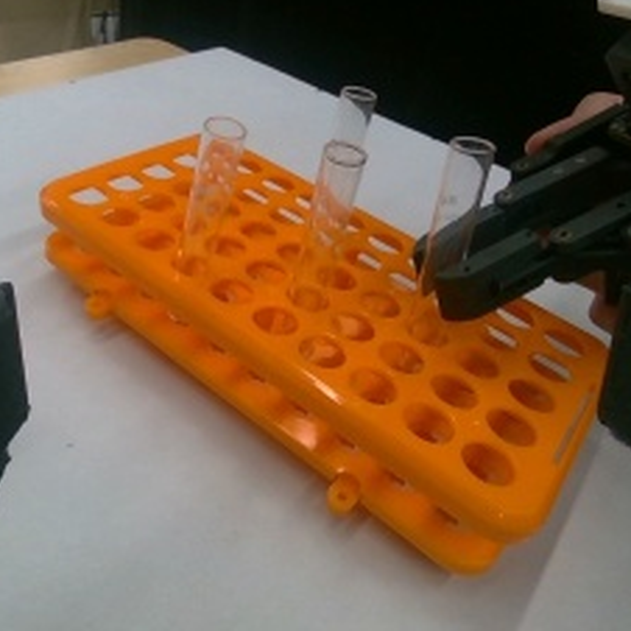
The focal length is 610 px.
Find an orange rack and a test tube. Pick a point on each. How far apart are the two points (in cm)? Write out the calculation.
Orange rack: at (439, 428), depth ≈ 21.2 cm
Test tube: at (221, 135), depth ≈ 20.7 cm
Offset across the image ≈ 12.6 cm
Depth offset = 21.2 − 20.7 = 0.5 cm
Distance = √(offset across the image² + depth offset²) = √(12.6² + 0.5²) = 12.6 cm
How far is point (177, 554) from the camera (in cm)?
20.8
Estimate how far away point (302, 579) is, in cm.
20.8
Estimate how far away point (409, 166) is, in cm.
47.9
